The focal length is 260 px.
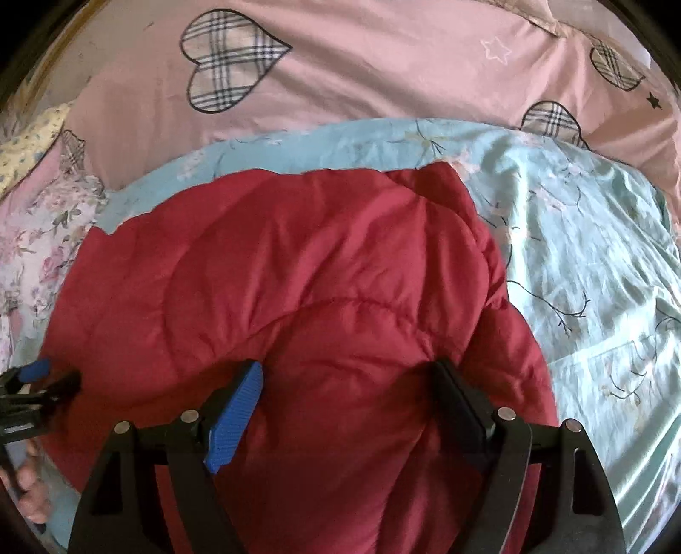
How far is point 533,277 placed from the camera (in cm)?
19.3

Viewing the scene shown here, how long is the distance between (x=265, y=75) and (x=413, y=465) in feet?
1.565

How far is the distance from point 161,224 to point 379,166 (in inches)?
10.48

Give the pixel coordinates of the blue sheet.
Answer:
(596,256)

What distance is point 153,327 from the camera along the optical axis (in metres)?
0.117

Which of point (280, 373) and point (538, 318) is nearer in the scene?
point (280, 373)

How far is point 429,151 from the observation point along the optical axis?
0.307 meters

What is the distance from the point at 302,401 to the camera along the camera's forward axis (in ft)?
0.317

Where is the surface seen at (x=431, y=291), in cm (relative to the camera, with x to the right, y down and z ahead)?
(3.9, 0.0, 11.4)

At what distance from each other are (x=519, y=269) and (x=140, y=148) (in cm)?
66.7

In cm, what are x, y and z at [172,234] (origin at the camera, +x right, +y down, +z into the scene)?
(-12.2, -4.0, 15.4)

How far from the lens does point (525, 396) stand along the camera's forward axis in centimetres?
8.2

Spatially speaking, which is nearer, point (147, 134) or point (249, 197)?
point (249, 197)

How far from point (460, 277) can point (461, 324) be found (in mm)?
22

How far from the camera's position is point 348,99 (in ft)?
1.086

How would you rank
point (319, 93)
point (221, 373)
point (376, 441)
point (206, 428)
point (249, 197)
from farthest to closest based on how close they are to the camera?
point (319, 93)
point (249, 197)
point (221, 373)
point (376, 441)
point (206, 428)

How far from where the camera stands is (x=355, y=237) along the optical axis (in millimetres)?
126

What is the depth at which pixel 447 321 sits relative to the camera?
107 millimetres
